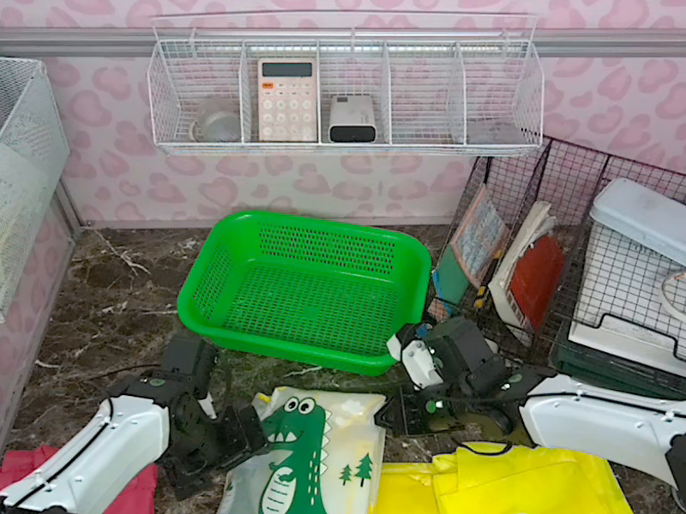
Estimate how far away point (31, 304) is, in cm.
114.0
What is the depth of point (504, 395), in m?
0.68
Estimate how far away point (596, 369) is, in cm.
89.5
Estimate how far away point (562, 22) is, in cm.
97.6
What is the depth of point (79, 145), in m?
1.14
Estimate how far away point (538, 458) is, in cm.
90.3
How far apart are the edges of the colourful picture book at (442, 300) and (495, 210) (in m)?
0.21
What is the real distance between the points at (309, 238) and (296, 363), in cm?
22.6
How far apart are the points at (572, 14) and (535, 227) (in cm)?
32.6
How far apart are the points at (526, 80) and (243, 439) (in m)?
0.67
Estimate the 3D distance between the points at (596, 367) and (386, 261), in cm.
38.8
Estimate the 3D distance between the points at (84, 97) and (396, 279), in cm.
60.7
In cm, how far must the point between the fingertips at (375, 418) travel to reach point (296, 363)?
19.3
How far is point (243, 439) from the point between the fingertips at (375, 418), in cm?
19.5
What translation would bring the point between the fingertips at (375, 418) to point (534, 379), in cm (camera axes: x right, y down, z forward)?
16.1, -8.9, -20.9
